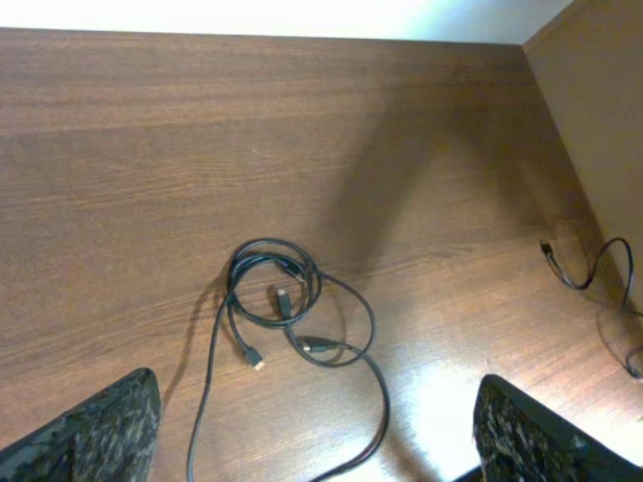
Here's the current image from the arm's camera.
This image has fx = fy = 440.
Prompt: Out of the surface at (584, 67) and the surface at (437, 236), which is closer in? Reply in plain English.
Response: Between the surface at (584, 67) and the surface at (437, 236), the one more in the foreground is the surface at (437, 236).

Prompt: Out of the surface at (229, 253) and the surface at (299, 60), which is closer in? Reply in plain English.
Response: Between the surface at (229, 253) and the surface at (299, 60), the one more in the foreground is the surface at (229, 253).

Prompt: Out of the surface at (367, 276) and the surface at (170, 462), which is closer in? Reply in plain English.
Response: Between the surface at (367, 276) and the surface at (170, 462), the one more in the foreground is the surface at (170, 462).

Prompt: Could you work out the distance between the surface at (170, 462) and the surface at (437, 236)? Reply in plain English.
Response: The distance of the surface at (170, 462) from the surface at (437, 236) is about 504 mm.

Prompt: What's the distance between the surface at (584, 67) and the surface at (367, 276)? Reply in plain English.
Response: The vector from the surface at (584, 67) to the surface at (367, 276) has a length of 682 mm.

